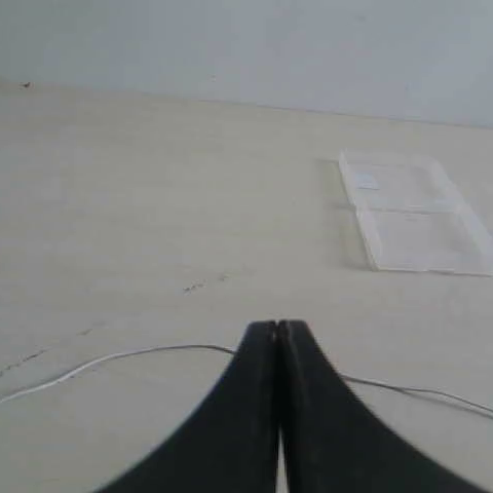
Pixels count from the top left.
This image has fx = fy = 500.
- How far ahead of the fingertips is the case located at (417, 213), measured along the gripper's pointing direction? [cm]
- About 36.9 centimetres
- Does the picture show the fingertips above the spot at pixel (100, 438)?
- Yes
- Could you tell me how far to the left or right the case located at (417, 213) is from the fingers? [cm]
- 14.2 centimetres to the right
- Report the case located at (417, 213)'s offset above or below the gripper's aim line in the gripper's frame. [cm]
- 9.3 centimetres down
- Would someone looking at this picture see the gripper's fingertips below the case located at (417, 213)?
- Yes
